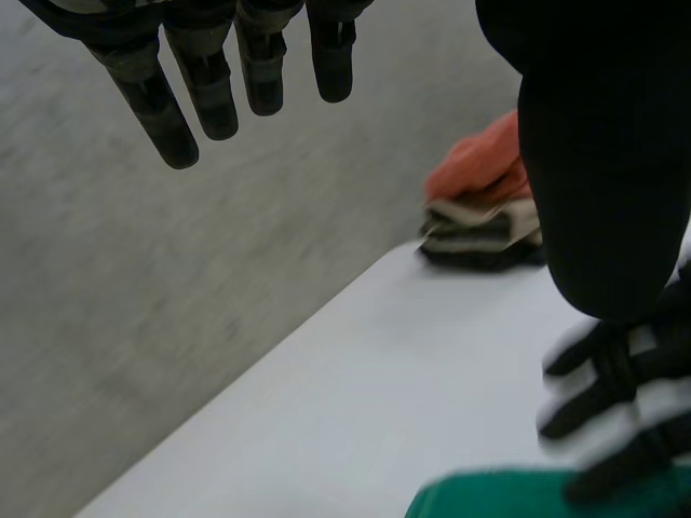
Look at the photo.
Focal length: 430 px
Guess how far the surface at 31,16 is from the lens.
Its depth is about 55.6 cm.
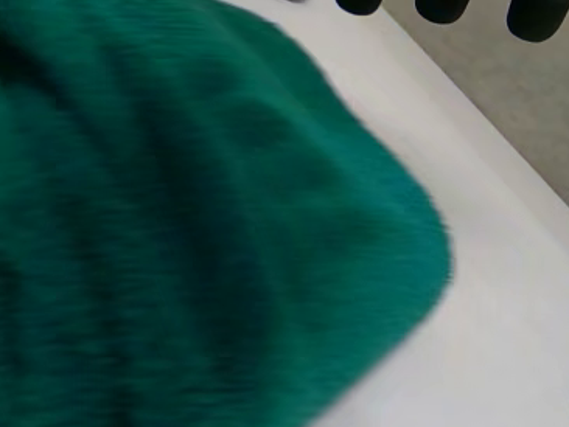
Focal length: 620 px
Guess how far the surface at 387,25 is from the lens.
Its depth is about 79.0 cm.
